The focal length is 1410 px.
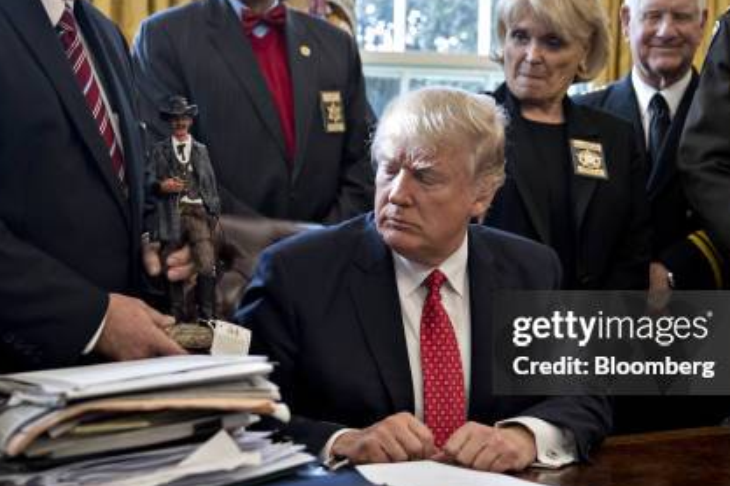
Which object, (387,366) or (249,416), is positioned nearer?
(249,416)

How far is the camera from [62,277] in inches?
89.8

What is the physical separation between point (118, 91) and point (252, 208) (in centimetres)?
109

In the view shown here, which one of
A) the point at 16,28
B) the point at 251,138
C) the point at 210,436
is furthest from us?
the point at 251,138

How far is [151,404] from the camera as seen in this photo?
1797mm

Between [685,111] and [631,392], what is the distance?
0.91 meters

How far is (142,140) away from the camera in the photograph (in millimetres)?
2752

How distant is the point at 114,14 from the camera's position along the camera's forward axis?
515cm

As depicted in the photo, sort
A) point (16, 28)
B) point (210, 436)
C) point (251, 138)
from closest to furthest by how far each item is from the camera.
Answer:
point (210, 436) < point (16, 28) < point (251, 138)

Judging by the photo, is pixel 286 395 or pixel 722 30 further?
pixel 722 30

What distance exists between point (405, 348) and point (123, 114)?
683mm

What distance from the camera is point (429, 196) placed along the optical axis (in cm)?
268

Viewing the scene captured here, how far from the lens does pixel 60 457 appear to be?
69.9 inches

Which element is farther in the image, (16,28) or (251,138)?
(251,138)

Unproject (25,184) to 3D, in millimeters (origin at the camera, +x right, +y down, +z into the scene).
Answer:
(-577, -100, 2405)

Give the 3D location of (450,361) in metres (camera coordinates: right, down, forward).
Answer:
(0.16, 0.22, 2.62)

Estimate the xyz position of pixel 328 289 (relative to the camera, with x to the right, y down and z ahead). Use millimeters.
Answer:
(-69, 87, 2654)

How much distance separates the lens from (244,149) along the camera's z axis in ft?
12.5

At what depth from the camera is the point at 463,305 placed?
272 centimetres

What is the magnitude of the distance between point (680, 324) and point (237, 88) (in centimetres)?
137

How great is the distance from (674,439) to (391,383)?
583mm

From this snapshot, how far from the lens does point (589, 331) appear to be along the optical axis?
3.34 metres

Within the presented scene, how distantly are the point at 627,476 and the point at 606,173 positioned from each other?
56.9 inches
